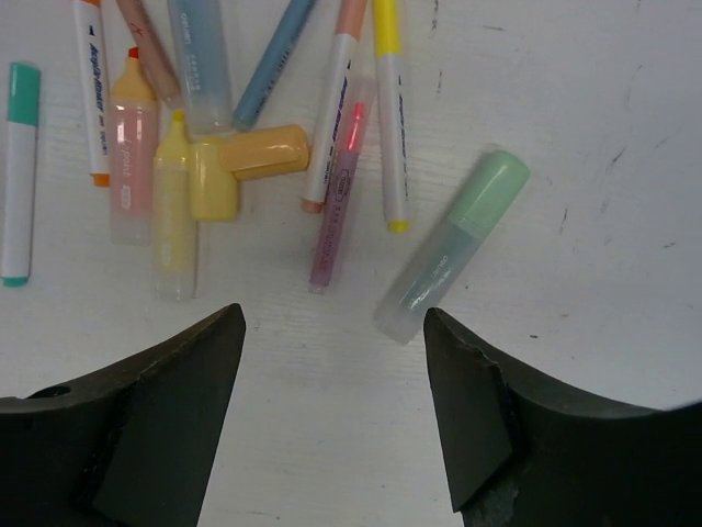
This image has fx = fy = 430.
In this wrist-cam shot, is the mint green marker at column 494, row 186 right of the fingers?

yep

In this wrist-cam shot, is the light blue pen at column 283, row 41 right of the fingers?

nope

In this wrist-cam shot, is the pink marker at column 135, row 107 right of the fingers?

nope

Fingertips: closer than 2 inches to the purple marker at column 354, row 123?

nope

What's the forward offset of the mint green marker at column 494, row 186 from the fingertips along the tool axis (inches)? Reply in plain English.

Something like 3.8 inches.

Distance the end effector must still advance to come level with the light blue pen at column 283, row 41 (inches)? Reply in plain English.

It's 5.9 inches.

